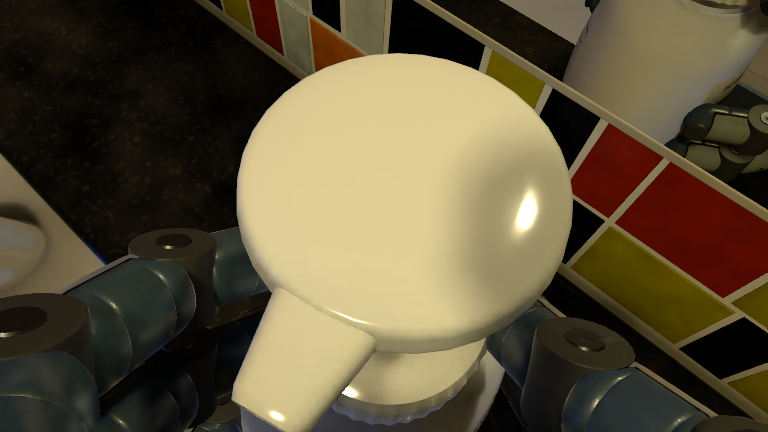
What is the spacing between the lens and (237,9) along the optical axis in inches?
12.37

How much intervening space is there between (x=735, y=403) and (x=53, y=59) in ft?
1.325

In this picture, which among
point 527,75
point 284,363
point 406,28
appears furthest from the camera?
point 406,28

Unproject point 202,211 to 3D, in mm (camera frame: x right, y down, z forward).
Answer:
(-92, -2, 265)

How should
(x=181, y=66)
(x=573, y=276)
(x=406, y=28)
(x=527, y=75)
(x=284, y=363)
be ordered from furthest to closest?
1. (x=181, y=66)
2. (x=573, y=276)
3. (x=406, y=28)
4. (x=527, y=75)
5. (x=284, y=363)

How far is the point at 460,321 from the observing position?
2.48 inches

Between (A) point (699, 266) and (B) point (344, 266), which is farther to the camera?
(A) point (699, 266)

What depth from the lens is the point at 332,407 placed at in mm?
124

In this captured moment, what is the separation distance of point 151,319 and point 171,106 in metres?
0.240

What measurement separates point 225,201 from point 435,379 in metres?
0.189

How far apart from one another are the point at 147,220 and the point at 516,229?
236mm

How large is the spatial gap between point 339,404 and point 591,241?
0.158 m

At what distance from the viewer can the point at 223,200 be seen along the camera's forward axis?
10.57 inches

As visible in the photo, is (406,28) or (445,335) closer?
(445,335)

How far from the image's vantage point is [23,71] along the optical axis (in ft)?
0.998

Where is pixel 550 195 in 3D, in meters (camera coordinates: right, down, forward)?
(0.023, -0.003, 0.072)

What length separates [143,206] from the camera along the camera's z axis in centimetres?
26.5

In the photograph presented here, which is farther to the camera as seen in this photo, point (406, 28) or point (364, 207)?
point (406, 28)

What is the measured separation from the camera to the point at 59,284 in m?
0.387

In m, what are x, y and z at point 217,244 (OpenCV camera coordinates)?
(-0.034, 0.006, 0.106)

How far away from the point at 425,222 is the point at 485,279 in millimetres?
11

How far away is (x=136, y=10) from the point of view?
1.090ft

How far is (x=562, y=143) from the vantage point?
20.2 centimetres
